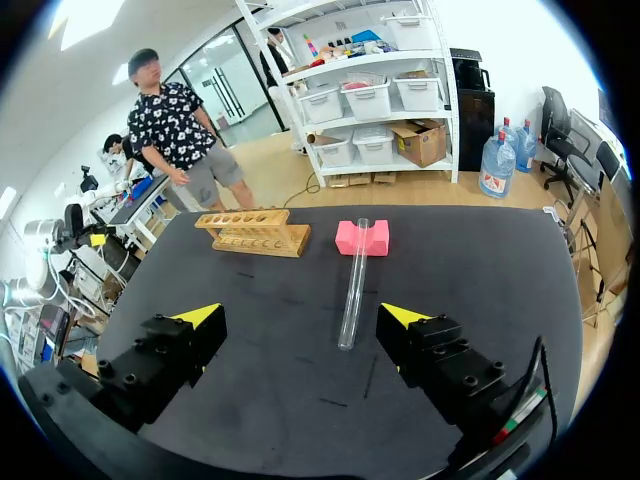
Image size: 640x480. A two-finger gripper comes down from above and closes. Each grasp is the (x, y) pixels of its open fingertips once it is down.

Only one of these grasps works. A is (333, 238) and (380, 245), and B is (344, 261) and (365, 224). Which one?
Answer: B

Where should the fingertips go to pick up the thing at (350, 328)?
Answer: [[336, 250], [390, 256]]

